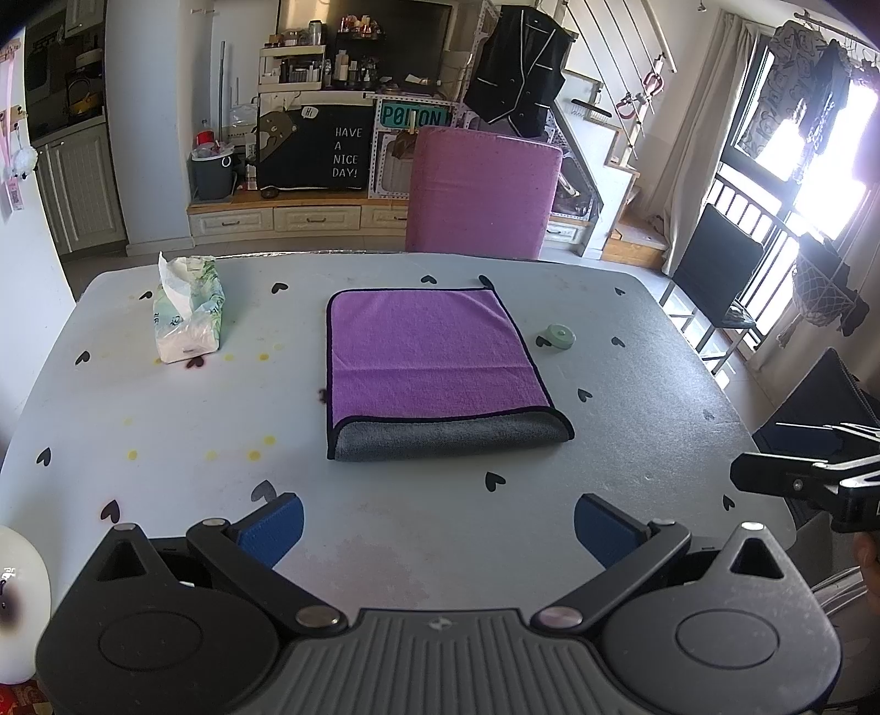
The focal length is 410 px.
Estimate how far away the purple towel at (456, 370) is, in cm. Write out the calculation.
Physical size: about 30.0 cm
Edges: (327, 376), (535, 367)
Size in pixels = sqrt((535 - 327)^2 + (376 - 367)^2) = 208 px
Depth = focal length * physical size / size in pixels = 410 * 30.0 / 208 = 59.1 cm
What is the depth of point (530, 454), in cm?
50.2
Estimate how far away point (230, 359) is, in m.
0.517
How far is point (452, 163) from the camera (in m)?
1.743
